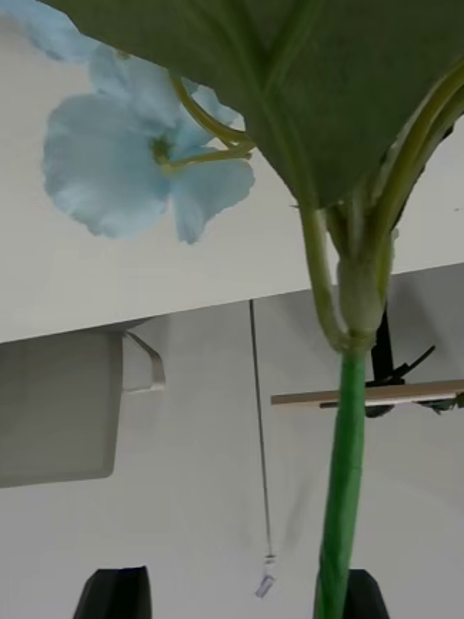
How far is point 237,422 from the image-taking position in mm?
2006

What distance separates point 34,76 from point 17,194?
0.285 feet

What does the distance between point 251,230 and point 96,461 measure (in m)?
1.749

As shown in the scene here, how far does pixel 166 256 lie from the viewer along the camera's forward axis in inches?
13.22

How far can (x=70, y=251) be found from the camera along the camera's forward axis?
12.49 inches

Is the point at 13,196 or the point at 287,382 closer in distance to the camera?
the point at 13,196

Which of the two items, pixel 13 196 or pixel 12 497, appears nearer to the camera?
pixel 13 196

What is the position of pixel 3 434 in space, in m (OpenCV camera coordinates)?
(-0.723, 0.396, 1.773)

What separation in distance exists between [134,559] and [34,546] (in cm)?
47.3

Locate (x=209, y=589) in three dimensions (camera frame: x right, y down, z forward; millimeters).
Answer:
(-79, 973, 1935)

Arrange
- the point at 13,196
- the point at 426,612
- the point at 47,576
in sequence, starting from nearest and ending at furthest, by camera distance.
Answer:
the point at 13,196, the point at 426,612, the point at 47,576

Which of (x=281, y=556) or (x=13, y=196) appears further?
(x=281, y=556)

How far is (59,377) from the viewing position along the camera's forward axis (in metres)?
1.861

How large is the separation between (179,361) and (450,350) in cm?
96.8

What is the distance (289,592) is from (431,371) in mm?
865

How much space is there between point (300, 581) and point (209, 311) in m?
0.983

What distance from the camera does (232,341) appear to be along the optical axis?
206.9cm

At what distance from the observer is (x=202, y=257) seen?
34.4 centimetres

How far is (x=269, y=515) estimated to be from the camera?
75.21 inches

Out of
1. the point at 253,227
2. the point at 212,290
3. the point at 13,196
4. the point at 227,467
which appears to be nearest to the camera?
the point at 13,196

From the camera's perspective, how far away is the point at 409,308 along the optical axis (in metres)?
1.870

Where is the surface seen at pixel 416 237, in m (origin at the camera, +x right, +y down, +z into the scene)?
(0.110, -0.043, 0.334)

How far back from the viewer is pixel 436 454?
176.9 cm
